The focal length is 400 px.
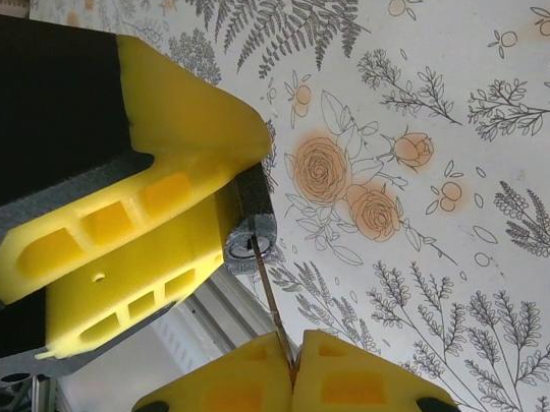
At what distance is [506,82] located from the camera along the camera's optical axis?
0.152 metres

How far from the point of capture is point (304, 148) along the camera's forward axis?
0.753ft

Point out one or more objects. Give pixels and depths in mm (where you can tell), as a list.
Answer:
- padlock (253,231): 97 mm
- key blade (271,304)

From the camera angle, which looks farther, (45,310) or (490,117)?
(490,117)

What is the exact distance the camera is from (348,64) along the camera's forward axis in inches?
7.88

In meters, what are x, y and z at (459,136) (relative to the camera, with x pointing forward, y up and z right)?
(0.168, 0.030, 0.080)

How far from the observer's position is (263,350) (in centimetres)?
8.2

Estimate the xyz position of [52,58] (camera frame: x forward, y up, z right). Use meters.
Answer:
(0.077, 0.028, -0.043)

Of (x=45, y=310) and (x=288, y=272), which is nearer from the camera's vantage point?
(x=45, y=310)

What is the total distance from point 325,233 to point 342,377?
0.160 m

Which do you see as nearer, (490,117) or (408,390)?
(408,390)

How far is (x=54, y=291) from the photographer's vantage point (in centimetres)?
10.0

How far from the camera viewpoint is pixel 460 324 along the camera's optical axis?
7.11 inches

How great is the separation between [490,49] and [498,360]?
13.2 cm

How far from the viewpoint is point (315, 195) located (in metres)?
0.230

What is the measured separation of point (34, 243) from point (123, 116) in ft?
0.094

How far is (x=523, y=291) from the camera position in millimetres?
160

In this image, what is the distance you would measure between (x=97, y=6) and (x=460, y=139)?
0.368 metres
